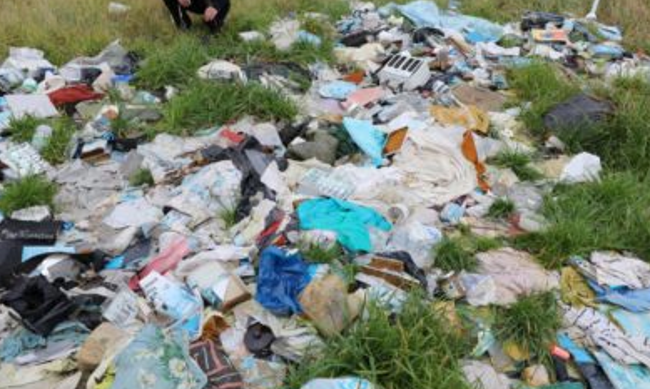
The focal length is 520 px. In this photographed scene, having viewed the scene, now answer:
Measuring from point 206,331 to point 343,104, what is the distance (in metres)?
2.46

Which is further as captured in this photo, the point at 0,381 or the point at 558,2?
the point at 558,2

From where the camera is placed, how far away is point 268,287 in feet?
7.59

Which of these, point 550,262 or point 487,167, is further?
point 487,167

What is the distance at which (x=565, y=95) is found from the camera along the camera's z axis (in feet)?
13.8

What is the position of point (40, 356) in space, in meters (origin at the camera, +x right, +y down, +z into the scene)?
(-1.11, 0.63, 2.03)

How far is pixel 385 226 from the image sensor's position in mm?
2797

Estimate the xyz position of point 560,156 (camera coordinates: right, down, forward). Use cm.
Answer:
(162, -27, 367)

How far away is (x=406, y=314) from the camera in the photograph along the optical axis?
84.5 inches

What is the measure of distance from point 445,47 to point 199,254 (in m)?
3.52

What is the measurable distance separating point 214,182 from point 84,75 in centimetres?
205

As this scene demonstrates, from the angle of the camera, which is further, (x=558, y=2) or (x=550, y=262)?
(x=558, y=2)

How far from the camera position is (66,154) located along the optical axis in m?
3.39

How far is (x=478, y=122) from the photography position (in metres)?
3.84

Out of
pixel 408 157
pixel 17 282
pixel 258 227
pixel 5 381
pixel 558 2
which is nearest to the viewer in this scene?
pixel 5 381

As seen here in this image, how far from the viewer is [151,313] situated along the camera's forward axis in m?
2.26

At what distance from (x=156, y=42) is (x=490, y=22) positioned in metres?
3.64

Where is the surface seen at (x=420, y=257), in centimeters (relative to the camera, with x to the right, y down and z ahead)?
(47, 31, 265)

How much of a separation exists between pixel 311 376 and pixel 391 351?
0.31 m

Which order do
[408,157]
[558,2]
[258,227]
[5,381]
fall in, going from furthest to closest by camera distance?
[558,2] > [408,157] > [258,227] > [5,381]

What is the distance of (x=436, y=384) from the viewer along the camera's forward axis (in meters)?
1.88

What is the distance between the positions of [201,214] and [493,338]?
159 centimetres

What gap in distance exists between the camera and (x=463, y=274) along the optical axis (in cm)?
255
